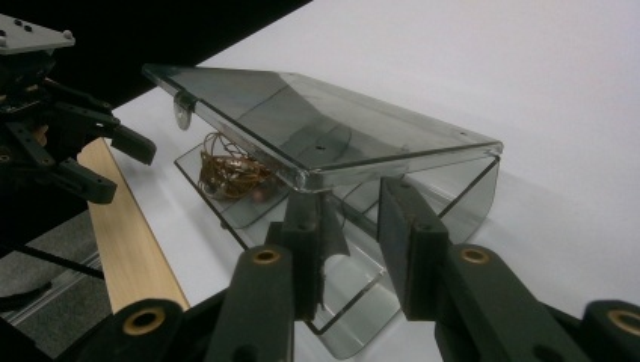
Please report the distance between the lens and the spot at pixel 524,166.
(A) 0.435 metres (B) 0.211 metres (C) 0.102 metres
B
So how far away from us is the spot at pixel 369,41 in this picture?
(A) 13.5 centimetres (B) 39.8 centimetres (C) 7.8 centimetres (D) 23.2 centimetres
B
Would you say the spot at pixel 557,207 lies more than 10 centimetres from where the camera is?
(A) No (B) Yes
B
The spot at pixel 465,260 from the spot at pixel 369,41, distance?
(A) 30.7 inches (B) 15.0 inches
B
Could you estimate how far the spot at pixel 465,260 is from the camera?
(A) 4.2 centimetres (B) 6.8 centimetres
B
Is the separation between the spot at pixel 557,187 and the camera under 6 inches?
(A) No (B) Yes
A
